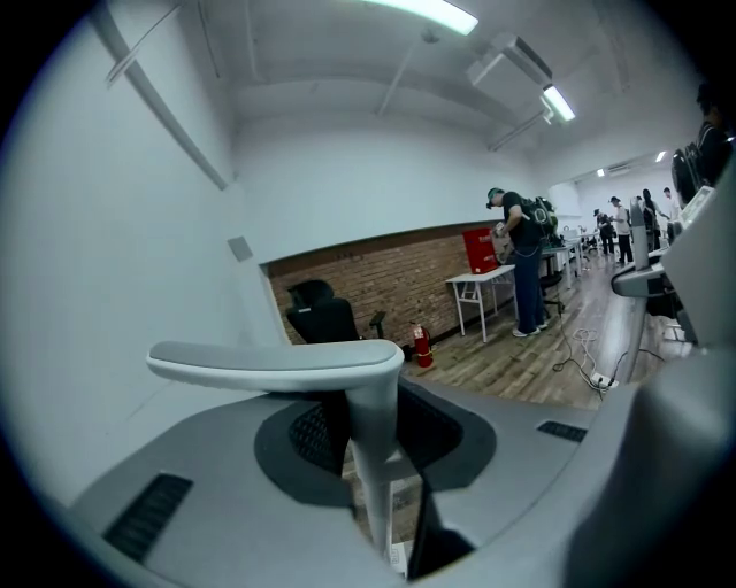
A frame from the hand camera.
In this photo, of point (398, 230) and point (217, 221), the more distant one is point (398, 230).
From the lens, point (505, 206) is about 1.40 m away.
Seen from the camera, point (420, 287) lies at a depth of 1.99 m.
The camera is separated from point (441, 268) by 2.06 m.
